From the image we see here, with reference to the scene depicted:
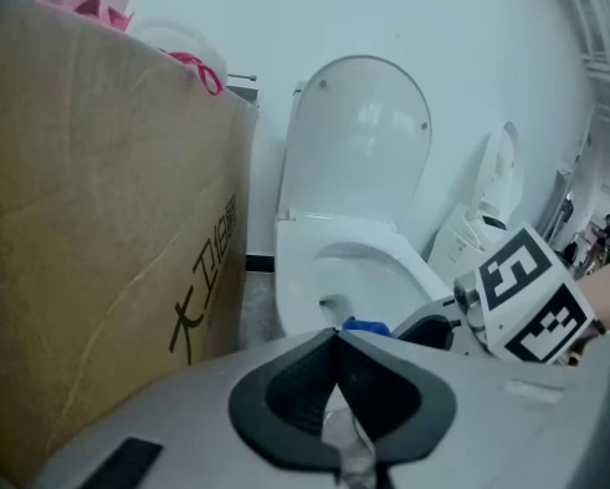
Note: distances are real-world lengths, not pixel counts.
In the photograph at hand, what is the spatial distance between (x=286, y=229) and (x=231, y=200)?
0.442 ft

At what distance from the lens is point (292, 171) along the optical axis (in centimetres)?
40.6

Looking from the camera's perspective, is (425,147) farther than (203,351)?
Yes

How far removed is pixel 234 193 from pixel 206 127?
237 mm

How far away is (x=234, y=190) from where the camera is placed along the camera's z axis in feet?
1.335

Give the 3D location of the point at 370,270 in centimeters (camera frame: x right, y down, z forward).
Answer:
(18.7, 7.6, 51.2)

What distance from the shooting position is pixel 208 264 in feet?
0.860

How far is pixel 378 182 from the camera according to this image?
44.5cm

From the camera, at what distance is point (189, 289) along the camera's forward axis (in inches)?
7.71

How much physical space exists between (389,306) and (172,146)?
52.8 cm

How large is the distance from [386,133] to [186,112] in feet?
1.384

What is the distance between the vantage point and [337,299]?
0.573 metres

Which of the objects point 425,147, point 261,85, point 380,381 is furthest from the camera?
point 261,85

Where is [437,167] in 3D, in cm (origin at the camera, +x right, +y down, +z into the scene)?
(59.6, -35.2, 68.6)

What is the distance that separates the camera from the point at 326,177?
1.395 ft

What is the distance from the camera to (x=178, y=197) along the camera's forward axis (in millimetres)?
154

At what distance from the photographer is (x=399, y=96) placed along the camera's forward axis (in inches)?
13.25

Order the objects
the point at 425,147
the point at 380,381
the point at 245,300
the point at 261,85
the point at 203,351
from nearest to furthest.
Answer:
the point at 380,381, the point at 203,351, the point at 425,147, the point at 261,85, the point at 245,300

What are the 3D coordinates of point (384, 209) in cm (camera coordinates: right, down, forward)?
(22.2, -9.8, 49.0)

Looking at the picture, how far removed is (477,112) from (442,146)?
0.910 ft

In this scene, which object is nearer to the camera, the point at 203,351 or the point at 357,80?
the point at 203,351

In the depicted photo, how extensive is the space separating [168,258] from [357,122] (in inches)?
16.87

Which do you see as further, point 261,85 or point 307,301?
point 261,85
